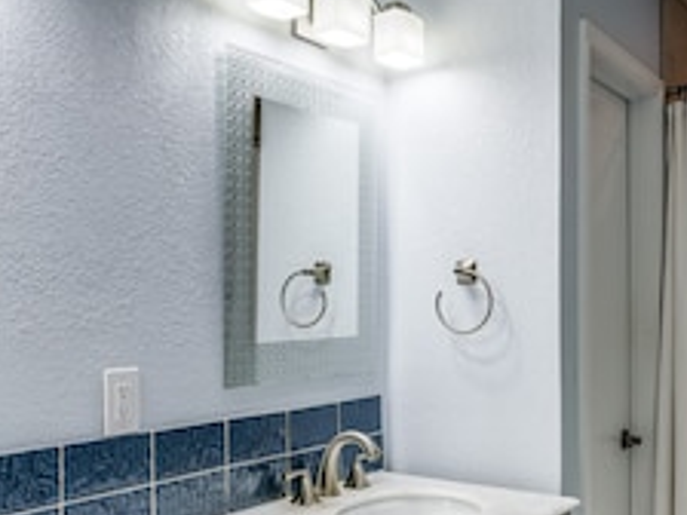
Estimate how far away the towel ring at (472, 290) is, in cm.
219.3
